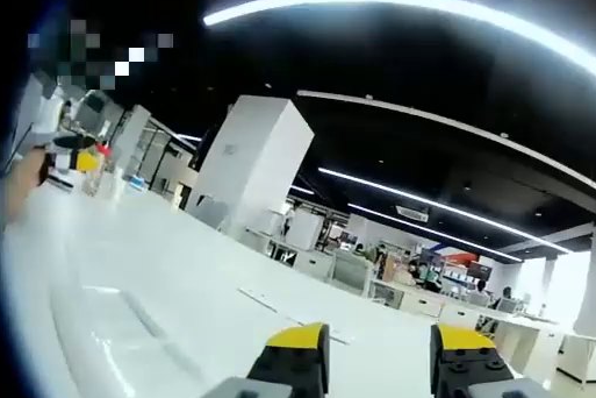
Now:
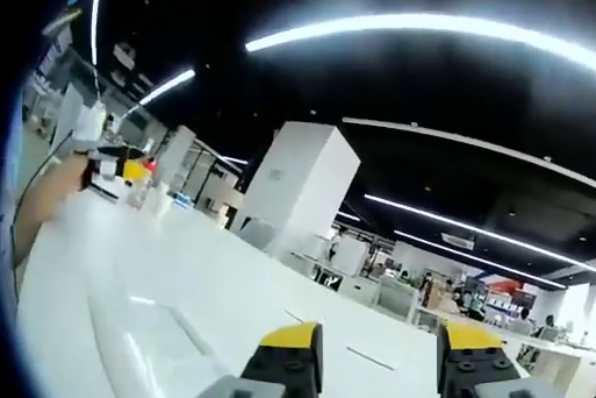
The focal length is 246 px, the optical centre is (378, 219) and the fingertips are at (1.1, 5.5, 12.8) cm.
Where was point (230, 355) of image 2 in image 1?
[185, 337]
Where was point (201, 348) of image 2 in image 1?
[152, 330]
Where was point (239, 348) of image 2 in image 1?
[196, 329]
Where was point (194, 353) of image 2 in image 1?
[146, 335]
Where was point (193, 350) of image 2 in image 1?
[144, 333]
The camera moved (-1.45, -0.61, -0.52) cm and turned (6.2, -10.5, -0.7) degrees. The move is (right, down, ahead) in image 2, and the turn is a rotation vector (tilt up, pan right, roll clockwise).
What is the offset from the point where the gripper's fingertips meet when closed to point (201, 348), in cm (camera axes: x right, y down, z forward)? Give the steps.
Same point in image 1: (152, 330)
Lens distortion: too large to triangulate
Estimated depth ≈ 20.4 cm
Right of the camera ≈ -21.1 cm
Down from the camera ≈ 15.3 cm
From the fingertips = (right, down, depth) - fingertips = (-21.1, 15.3, 20.4) - (1.1, 5.5, 12.8) = (-22.2, 9.8, 7.6) cm
Would closing now pinch that exact spot? no
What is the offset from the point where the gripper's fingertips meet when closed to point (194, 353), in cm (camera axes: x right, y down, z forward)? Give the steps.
Same point in image 1: (146, 335)
Lens distortion: too large to triangulate
Estimated depth ≈ 18.6 cm
Right of the camera ≈ -20.7 cm
Down from the camera ≈ 15.0 cm
From the fingertips = (right, down, depth) - fingertips = (-20.7, 15.0, 18.6) - (1.1, 5.5, 12.8) = (-21.8, 9.5, 5.8) cm
Would closing now pinch that exact spot? no
